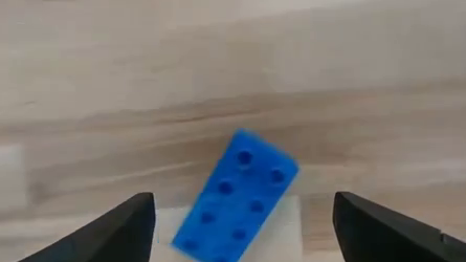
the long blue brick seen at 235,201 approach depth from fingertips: 0.05 m.
